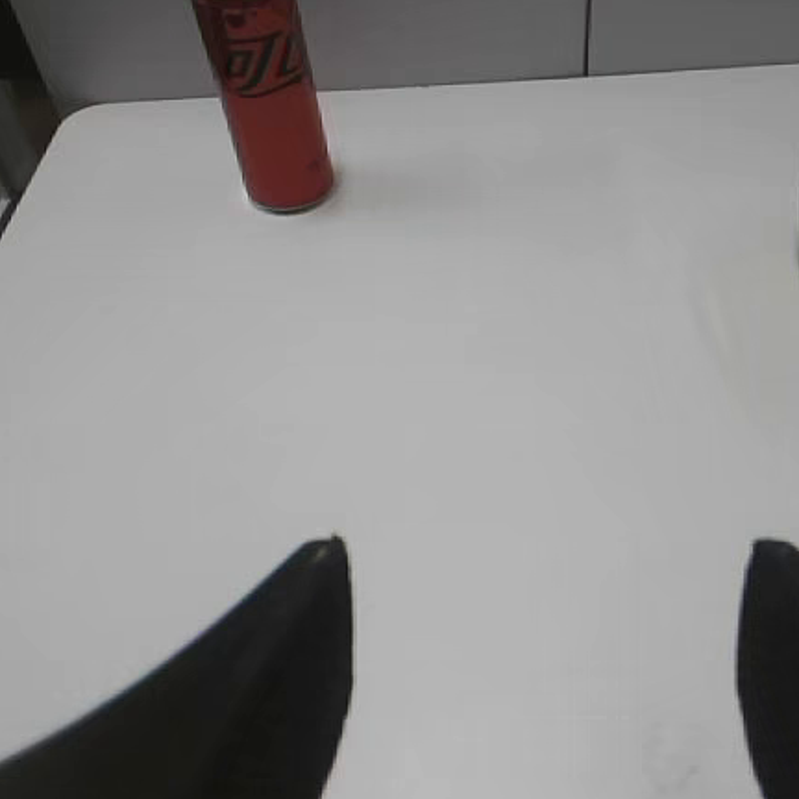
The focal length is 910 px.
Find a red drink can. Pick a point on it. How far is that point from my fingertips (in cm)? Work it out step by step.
Where the fingertips would meet: pixel (544, 632), depth ≈ 12.0 cm
Red drink can: pixel (265, 80), depth ≈ 51.0 cm
Ahead = object depth - fingertip depth = 51.0 - 12.0 = 39.0 cm
Right of the fingertips ≈ -14.7 cm
Down from the fingertips ≈ -19.3 cm
Straight-line distance = √(ahead² + right² + down²) = √(39.0² + (-14.7)² + (-19.3)²) = 45.9 cm
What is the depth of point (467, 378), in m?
0.459
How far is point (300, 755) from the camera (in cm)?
9.9
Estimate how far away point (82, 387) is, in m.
0.454
